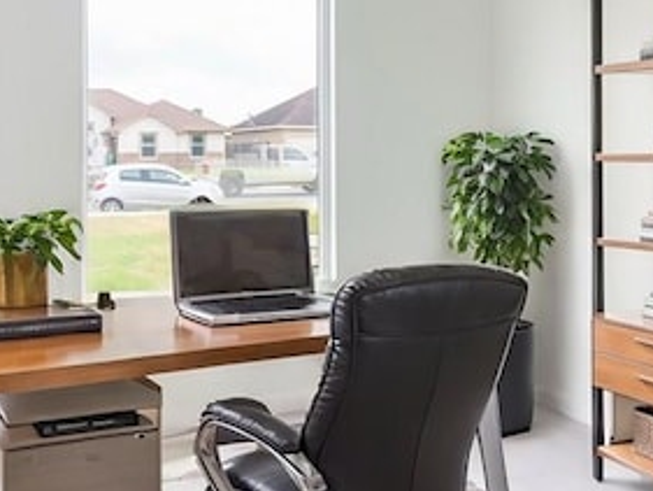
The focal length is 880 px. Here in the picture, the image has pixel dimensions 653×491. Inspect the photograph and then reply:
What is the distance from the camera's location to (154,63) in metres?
4.13

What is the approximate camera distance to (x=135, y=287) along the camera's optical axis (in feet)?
13.7

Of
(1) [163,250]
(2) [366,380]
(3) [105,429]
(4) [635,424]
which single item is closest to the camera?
(2) [366,380]

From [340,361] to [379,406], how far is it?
0.49ft

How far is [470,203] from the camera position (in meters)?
4.22

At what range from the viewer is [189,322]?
2496 millimetres

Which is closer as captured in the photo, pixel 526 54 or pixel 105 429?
pixel 105 429

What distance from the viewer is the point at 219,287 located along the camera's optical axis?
273cm

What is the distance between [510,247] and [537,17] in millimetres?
1182

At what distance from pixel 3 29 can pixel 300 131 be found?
58.3 inches

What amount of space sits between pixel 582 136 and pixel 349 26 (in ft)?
4.16

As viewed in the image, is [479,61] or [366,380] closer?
[366,380]

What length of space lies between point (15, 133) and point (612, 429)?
9.14 feet

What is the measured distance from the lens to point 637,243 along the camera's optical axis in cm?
330

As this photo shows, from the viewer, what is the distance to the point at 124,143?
4091mm

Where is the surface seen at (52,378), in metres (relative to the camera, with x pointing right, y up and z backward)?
(-0.60, -0.29, -1.98)

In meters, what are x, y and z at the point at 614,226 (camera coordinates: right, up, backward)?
(1.30, 0.09, -3.96)

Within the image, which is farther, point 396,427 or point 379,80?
point 379,80

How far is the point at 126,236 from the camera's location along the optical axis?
4.12 metres

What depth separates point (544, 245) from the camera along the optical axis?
4.33 m

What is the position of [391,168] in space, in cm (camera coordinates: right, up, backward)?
(34, 40, -454)

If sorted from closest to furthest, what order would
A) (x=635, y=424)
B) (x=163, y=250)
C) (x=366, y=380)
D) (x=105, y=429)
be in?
(x=366, y=380), (x=105, y=429), (x=635, y=424), (x=163, y=250)

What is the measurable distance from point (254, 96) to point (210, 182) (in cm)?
48
